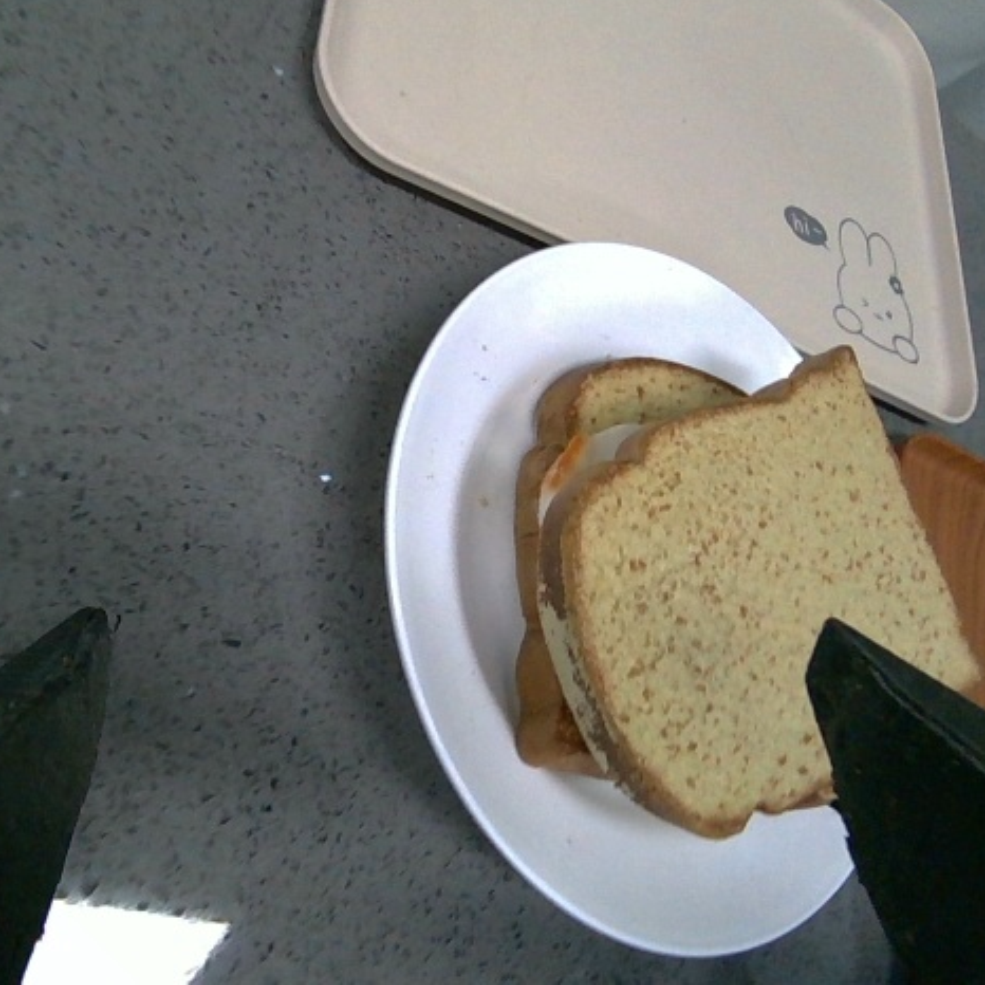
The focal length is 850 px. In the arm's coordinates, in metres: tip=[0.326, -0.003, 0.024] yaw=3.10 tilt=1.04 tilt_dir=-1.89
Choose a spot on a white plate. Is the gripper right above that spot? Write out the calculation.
White plate: pixel (652, 884)
Spot straight below the gripper: (179, 769)
Offset right in the image: about 0.132 m
Offset up in the image: about -0.023 m
Image right, in the arm's axes = (cos(yaw), sin(yaw)) = (cos(3.10), sin(3.10)) = (-0.999, 0.042)
Image up, in the arm's axes = (-sin(yaw), cos(yaw)) = (-0.042, -0.999)
Move = offset right * image right + offset up * image up = 0.132 * (-0.999, 0.042) + (-0.023) * (-0.042, -0.999) = (-0.131, 0.029) m
New position = tip + move = (0.326, -0.003) + (-0.131, 0.029) = (0.195, 0.026) m
Distance to move = sqrt((-0.131)^2 + 0.029^2) = 0.134 m
Lined up (within 0.02 m)? 0.134 >= 0.02, so no
